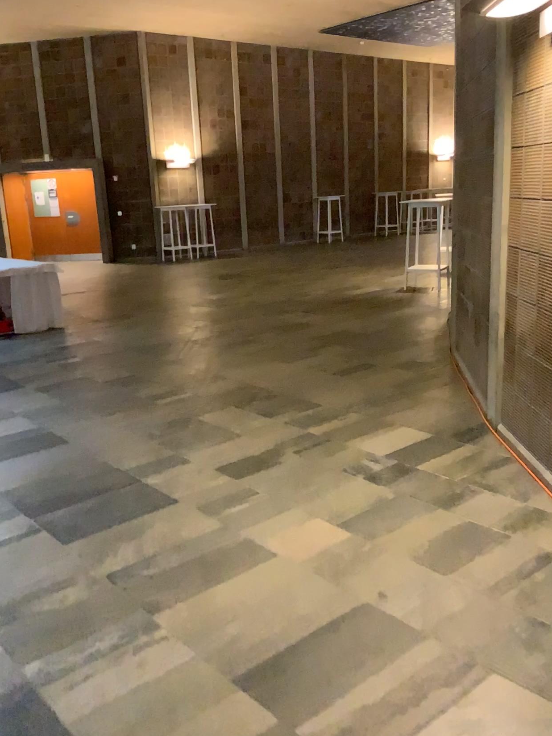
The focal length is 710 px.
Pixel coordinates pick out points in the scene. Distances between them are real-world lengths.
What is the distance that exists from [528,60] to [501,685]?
2813mm

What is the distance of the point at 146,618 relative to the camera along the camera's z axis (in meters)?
2.48

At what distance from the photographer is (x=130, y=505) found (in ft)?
11.1

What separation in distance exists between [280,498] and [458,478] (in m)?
0.89

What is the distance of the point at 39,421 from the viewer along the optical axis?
463 centimetres

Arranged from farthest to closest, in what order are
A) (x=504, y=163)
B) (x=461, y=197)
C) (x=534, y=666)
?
(x=461, y=197)
(x=504, y=163)
(x=534, y=666)

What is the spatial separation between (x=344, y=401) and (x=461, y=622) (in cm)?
248

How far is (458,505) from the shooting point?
127 inches

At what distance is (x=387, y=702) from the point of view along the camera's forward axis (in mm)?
2034

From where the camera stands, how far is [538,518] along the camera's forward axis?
3082mm

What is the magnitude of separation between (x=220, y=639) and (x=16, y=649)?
0.67 m

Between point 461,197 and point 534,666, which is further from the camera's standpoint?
point 461,197

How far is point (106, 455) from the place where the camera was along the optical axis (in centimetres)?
401

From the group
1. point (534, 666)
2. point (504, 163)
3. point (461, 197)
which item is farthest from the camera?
point (461, 197)

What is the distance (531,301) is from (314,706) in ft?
7.45

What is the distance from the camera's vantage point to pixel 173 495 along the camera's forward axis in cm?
347

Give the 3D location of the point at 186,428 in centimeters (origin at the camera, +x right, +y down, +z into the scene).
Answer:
(-55, 37, 440)

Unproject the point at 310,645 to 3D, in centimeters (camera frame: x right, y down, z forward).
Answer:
(11, 89, 230)

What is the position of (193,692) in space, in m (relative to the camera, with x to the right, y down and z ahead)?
(-0.24, 0.95, 2.11)

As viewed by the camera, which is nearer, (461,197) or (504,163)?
(504,163)

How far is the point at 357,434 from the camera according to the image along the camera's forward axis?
419 centimetres

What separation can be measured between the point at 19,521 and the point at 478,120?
347 centimetres
